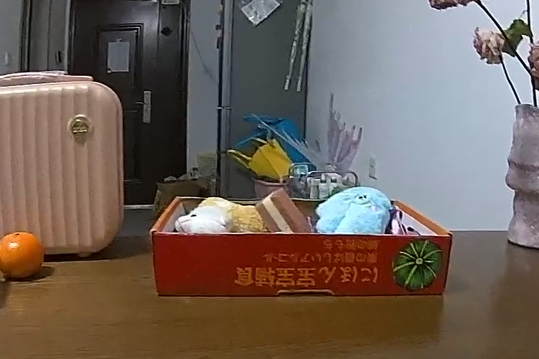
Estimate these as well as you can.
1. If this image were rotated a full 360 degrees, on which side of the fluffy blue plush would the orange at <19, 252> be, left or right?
Left
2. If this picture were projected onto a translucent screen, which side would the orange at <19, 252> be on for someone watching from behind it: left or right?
Right
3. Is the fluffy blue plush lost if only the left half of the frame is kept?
Yes
